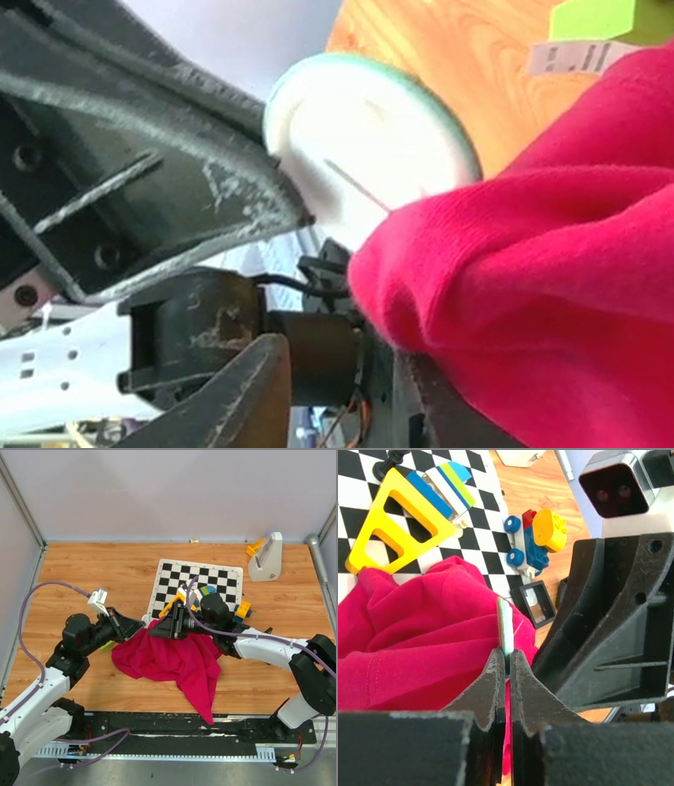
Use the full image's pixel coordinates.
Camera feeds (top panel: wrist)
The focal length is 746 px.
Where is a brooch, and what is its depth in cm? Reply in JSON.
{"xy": [369, 139], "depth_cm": 12.4}
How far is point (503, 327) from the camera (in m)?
0.130
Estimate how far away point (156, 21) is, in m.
0.631
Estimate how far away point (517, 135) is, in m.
0.384
